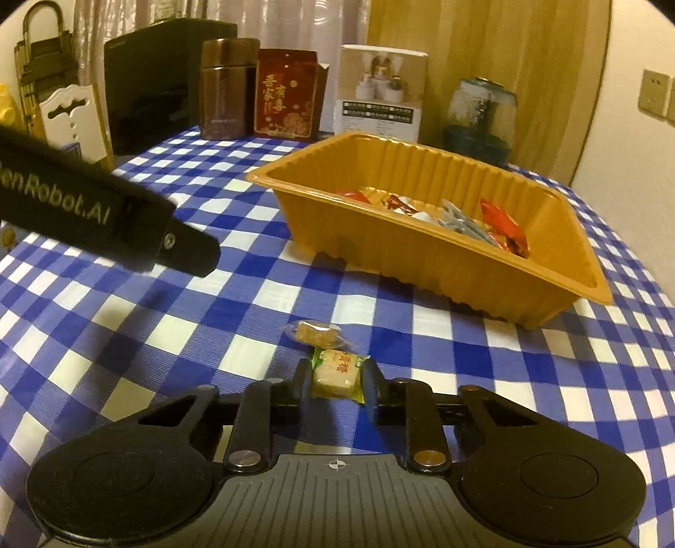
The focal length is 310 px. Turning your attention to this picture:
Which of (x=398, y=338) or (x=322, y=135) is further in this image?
(x=322, y=135)

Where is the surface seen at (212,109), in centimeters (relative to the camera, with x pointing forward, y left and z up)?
(45.6, 21.9, 32.0)

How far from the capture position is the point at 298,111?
0.470 metres

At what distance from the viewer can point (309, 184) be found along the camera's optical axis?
0.917 ft

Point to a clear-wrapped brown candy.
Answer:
(314, 331)

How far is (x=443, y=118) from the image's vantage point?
529 mm

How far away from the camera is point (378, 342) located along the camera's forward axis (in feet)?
0.633

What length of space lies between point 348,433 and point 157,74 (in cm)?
87.6

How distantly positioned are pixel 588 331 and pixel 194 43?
0.907m

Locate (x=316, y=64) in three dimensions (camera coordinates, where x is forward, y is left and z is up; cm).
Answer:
(41.1, 3.4, 36.4)

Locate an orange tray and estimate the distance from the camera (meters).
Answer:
[422, 261], 0.211 meters

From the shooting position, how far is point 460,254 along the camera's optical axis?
0.186m

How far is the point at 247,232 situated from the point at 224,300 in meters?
0.088

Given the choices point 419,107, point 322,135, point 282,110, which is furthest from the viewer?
point 322,135

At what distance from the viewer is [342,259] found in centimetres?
25.6

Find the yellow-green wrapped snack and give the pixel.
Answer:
(333,371)

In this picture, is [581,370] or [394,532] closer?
[394,532]

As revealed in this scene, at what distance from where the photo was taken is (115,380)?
0.148m

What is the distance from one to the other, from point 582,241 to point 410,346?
0.174 m

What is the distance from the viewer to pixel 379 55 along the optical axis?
0.363 m
